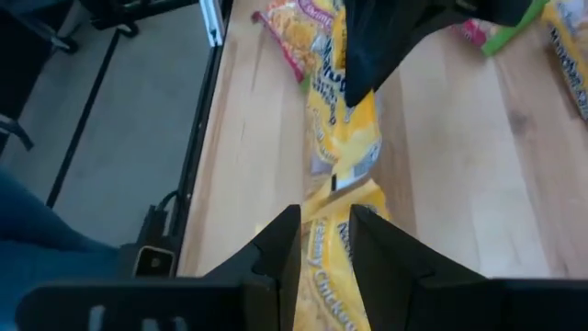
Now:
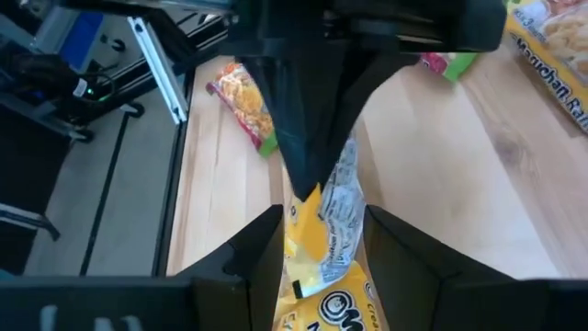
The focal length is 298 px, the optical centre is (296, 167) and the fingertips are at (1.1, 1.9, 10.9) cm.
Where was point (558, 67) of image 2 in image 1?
[578, 60]
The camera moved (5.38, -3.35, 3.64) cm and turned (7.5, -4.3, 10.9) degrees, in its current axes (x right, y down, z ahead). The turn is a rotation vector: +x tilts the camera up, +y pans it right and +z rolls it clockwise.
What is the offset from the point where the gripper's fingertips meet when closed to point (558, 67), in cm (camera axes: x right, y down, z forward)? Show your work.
Match in image 1: (578, 60)
Lens distortion: small
Corrected for the turn = (578, 60) rotated by (-7.5, 4.3, -10.9) degrees = (584, 42)
Parallax in x = 584 − 558 = 26 px
Pixels from centre = 584 − 296 = 288 px
Depth = (focal length × move right − pixels from centre × move ahead) / parallax = (298 × 5.38 − 288 × 3.64) / 26 = (1603.24 − 1048.32) / 26 = 554.92 / 26 = 21.3 cm
Right of the camera ≈ 19.0 cm
Down from the camera ≈ -7.2 cm
Offset = (right, down, depth) − fingertips = (19.0, -7.2, 21.3) − (1.1, 1.9, 10.9) = (17.9, -9.1, 10.4) cm
Between the fingers? no
